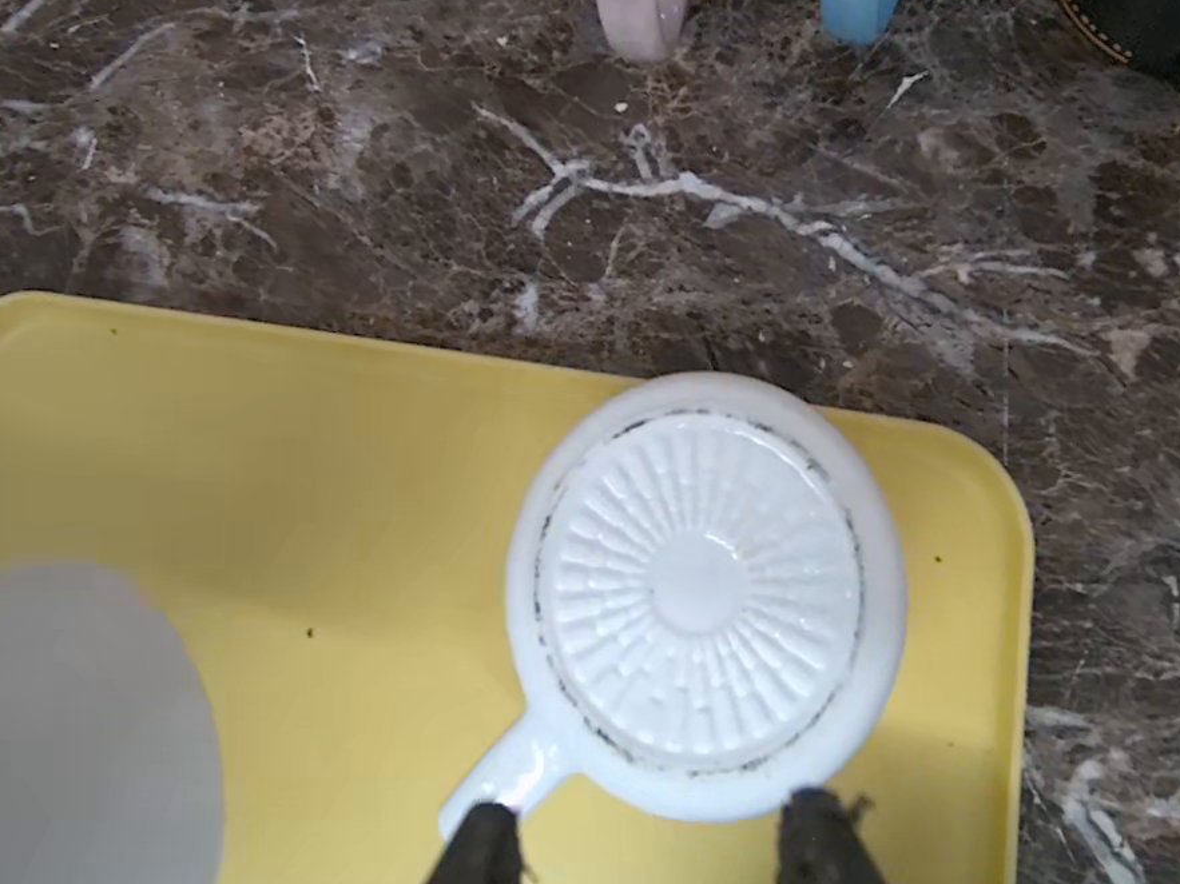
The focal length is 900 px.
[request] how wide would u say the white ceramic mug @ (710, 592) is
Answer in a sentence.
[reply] A grasp on the white ceramic mug @ (710, 592) requires a jaw opening of about 8.7 cm.
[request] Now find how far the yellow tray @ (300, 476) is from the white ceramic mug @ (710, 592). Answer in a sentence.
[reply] A string stretched from the white ceramic mug @ (710, 592) to the yellow tray @ (300, 476) would measure 17.5 cm.
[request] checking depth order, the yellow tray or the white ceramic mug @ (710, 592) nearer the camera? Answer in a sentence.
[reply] Measured from the camera, the closer of the yellow tray and the white ceramic mug @ (710, 592) is the white ceramic mug.
